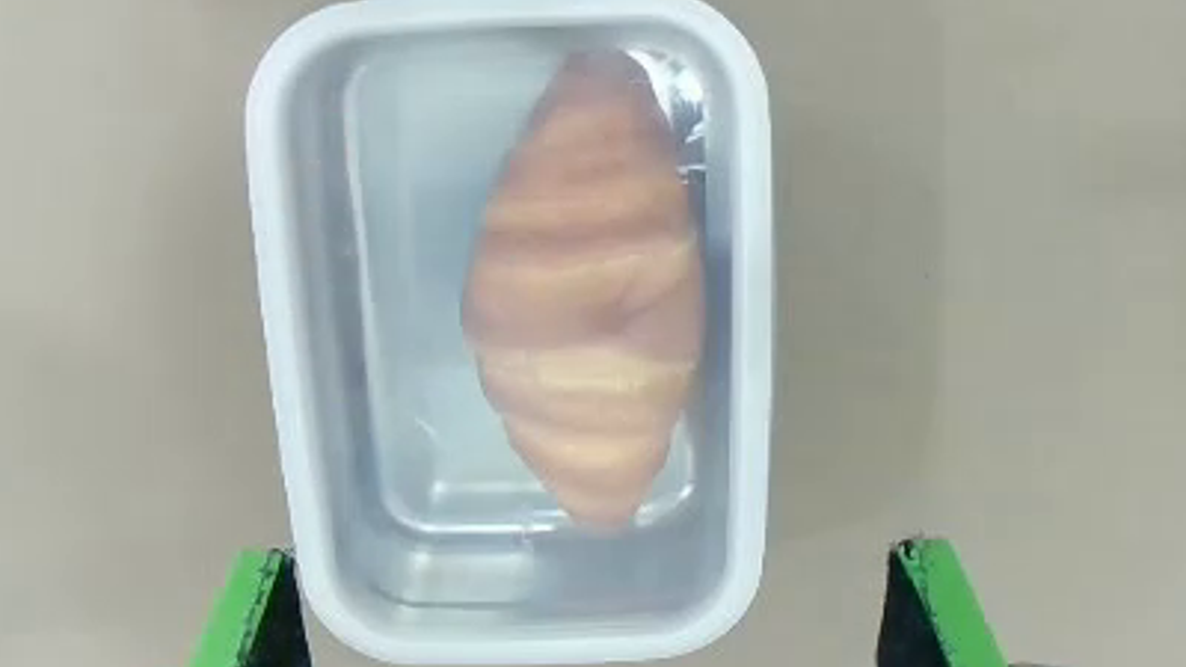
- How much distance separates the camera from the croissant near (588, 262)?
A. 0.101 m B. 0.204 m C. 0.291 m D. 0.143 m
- C
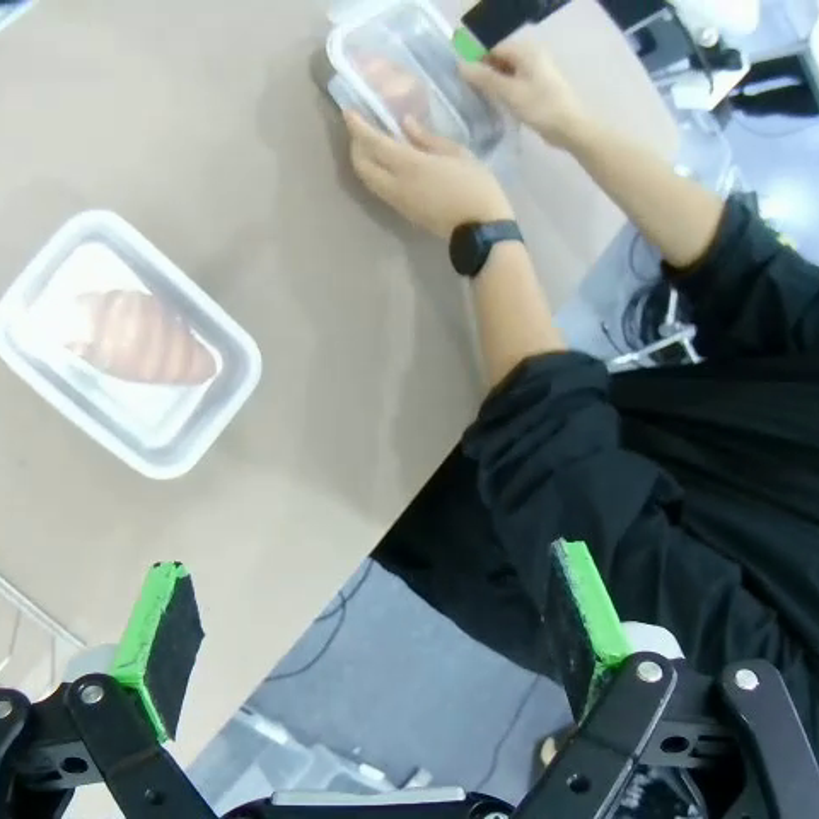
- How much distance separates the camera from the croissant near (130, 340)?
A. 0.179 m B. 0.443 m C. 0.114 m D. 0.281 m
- B
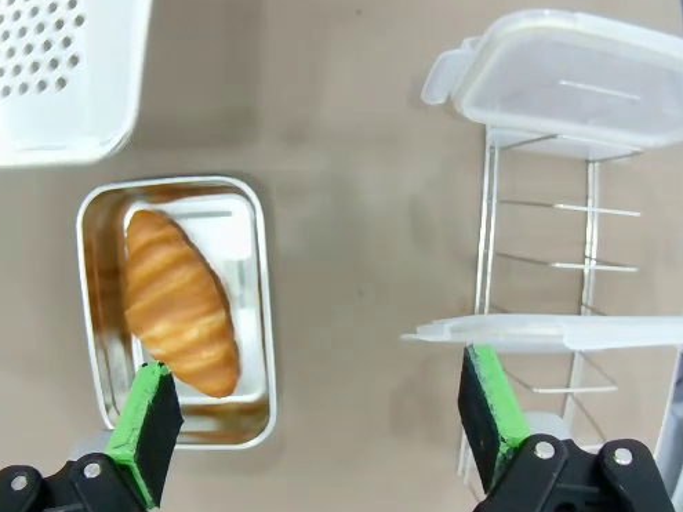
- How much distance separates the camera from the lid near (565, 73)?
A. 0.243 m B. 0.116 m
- A
